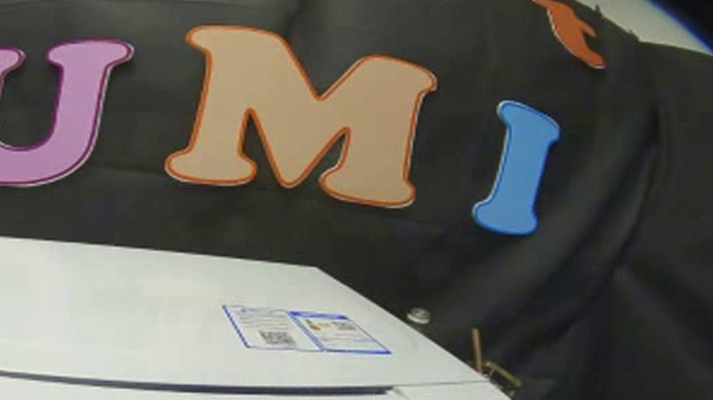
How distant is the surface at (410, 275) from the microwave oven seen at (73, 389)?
~60.0 centimeters

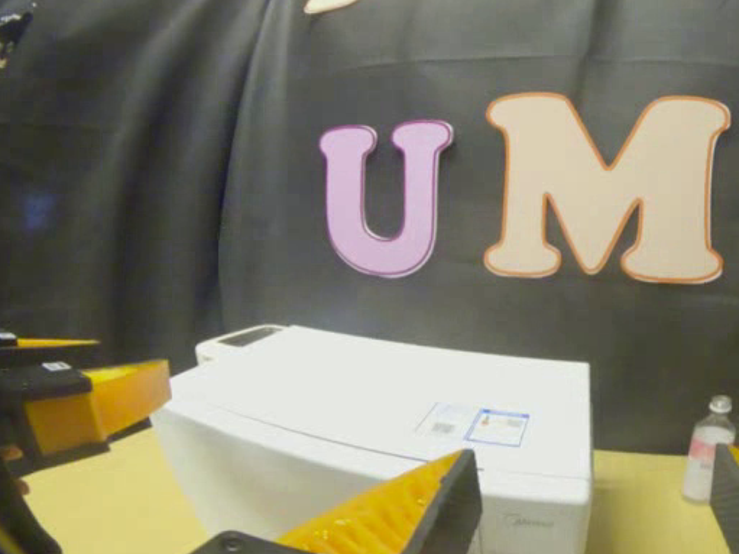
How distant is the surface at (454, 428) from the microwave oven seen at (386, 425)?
~5.9 centimeters

